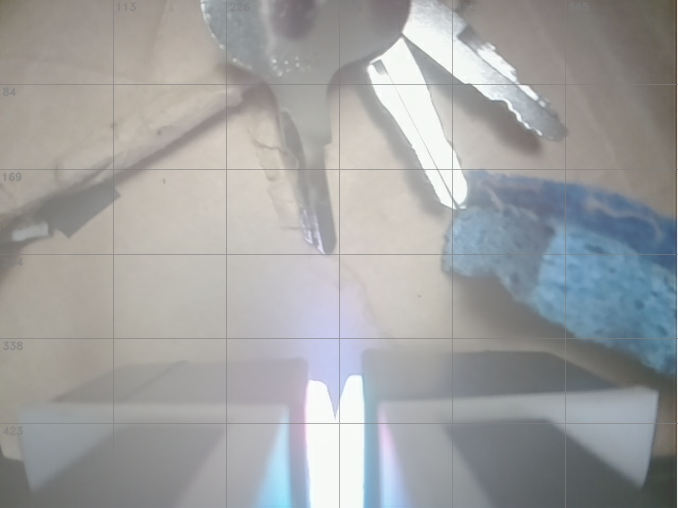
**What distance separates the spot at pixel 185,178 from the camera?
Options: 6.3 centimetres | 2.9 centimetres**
6.3 centimetres

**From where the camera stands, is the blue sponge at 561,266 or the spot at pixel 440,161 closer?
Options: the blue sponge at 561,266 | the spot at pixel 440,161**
the blue sponge at 561,266

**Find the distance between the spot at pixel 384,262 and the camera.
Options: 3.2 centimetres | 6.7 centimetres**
6.7 centimetres

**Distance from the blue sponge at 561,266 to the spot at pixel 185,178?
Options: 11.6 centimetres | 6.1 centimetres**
6.1 centimetres

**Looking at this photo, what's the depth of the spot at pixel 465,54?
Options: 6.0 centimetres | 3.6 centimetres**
6.0 centimetres

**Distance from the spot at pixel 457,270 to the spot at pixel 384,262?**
1.3 centimetres

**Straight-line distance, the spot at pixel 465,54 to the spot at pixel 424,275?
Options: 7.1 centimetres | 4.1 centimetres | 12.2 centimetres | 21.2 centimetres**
4.1 centimetres

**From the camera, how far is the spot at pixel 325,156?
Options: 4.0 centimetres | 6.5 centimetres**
6.5 centimetres

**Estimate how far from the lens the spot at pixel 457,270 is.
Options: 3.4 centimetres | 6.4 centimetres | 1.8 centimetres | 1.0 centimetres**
6.4 centimetres

